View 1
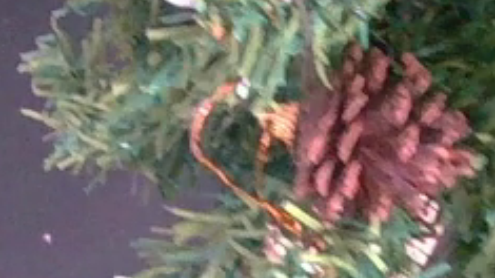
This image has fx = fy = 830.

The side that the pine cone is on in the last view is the right.
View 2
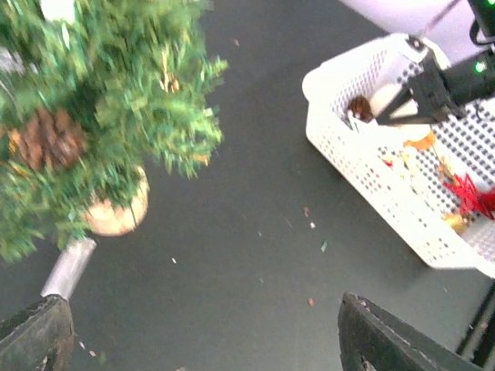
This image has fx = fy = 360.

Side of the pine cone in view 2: left.
